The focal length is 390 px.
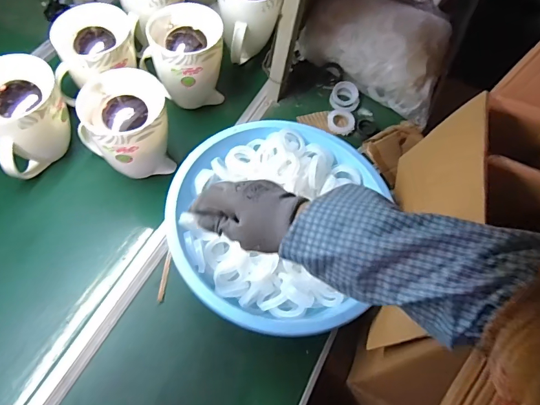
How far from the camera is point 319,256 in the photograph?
0.367m

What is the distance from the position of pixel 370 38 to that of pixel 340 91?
0.132 meters

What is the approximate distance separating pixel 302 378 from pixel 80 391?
1.190ft

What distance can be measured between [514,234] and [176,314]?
51.3 centimetres

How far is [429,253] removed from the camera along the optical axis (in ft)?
1.149

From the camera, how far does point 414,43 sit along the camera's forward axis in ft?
2.935

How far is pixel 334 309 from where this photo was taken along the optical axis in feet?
2.088

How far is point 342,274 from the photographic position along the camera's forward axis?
372mm

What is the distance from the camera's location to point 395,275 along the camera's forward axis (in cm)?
35.8

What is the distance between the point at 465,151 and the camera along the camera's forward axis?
1.995 feet

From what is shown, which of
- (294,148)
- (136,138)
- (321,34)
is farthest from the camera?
(321,34)

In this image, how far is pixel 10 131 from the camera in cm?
64.8

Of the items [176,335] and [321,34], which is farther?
[321,34]

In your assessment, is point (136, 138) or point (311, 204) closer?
point (311, 204)

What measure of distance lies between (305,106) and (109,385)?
0.706 m

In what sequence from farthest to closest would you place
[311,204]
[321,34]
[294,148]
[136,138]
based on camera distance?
1. [321,34]
2. [294,148]
3. [136,138]
4. [311,204]

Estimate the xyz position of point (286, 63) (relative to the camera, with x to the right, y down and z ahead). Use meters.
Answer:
(0.031, -0.295, 0.828)

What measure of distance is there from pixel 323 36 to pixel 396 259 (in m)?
0.710

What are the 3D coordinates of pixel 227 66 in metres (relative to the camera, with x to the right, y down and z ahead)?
(-0.109, -0.341, 0.954)

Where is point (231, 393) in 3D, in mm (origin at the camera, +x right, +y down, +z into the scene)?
(-64, 309, 631)

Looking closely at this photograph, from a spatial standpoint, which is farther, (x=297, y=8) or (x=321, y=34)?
(x=321, y=34)

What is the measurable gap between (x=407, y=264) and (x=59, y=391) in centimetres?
56.9

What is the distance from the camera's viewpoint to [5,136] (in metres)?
0.646
